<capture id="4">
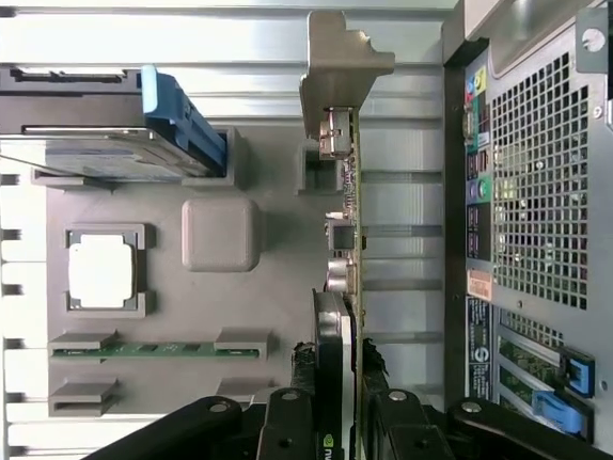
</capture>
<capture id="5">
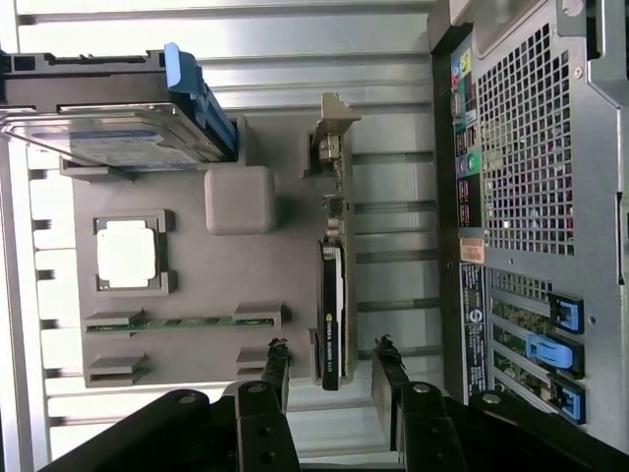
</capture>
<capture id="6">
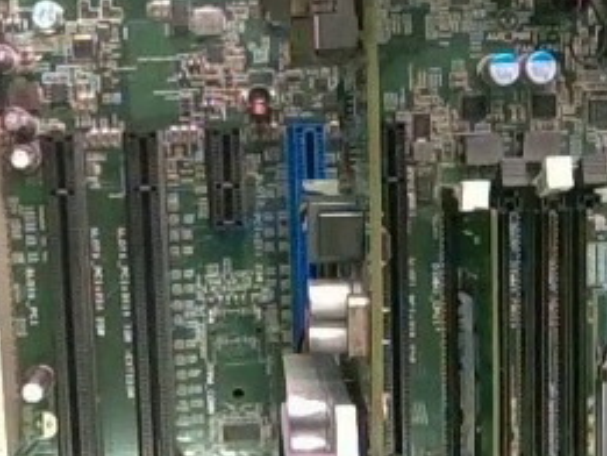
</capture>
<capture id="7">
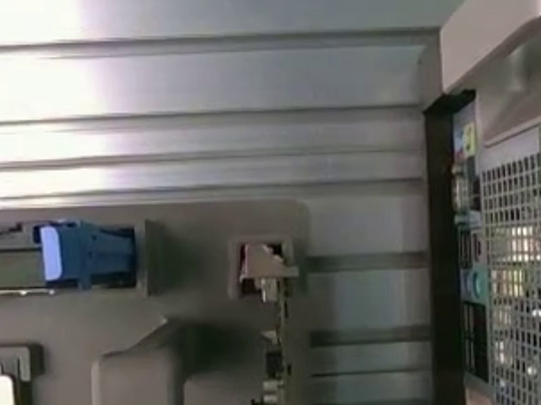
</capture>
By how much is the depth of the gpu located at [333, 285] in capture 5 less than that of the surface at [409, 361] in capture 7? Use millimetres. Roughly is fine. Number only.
143
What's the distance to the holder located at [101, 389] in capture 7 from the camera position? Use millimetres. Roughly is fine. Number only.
228
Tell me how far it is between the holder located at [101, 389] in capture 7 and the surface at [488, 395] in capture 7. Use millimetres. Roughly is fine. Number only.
186
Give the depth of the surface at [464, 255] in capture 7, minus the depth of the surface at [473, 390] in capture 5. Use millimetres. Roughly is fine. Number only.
50
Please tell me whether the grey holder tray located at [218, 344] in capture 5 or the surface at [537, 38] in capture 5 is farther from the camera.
grey holder tray located at [218, 344] in capture 5
